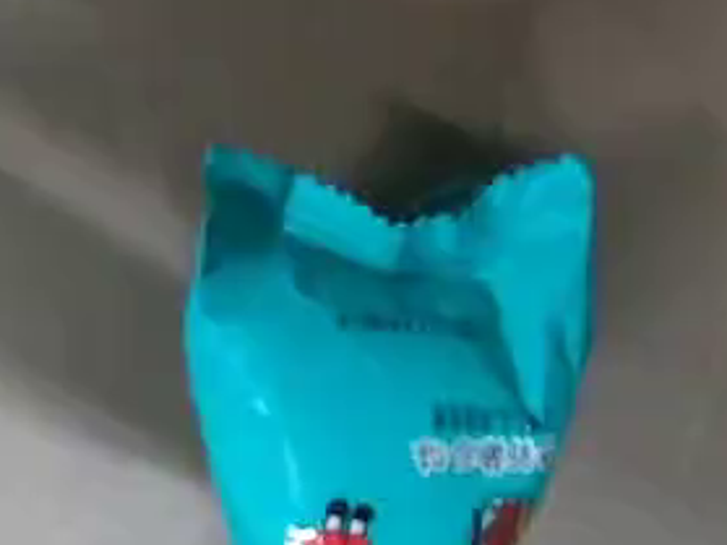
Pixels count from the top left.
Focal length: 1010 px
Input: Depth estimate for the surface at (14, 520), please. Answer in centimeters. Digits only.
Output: 16.1
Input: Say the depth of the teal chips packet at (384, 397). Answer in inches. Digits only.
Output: 4.3
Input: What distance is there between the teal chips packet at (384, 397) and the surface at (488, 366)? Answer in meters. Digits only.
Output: 0.013
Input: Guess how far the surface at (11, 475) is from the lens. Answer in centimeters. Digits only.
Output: 15.9
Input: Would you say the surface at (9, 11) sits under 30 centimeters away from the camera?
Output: Yes
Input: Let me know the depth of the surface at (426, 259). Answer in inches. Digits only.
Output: 4.6
